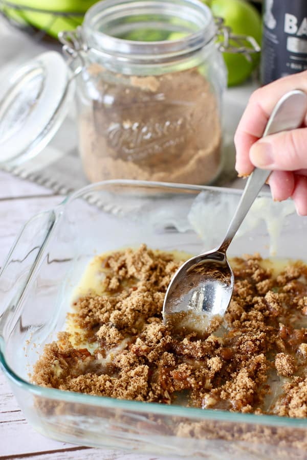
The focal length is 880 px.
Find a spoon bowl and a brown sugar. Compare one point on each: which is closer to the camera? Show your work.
Spoon bowl: at (202, 285), depth: about 53.6 cm
Brown sugar: at (151, 128), depth: about 62.7 cm
Compare the depths: 53.6 < 62.7
Closer: spoon bowl
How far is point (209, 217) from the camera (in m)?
0.599
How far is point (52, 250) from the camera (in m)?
0.566
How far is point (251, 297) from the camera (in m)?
0.548
